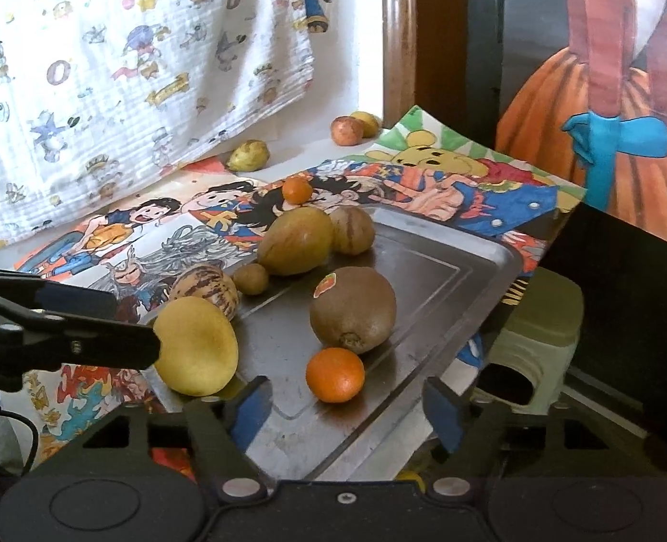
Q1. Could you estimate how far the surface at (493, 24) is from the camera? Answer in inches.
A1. 24.3 inches.

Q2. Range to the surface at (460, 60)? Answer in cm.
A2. 70.2 centimeters.

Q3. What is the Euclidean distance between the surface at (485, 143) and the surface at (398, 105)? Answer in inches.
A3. 10.6 inches.

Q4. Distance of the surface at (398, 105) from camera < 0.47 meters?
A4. Nope.

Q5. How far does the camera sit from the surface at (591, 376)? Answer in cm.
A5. 80.7 centimeters.

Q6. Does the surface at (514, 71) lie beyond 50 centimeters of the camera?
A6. Yep.

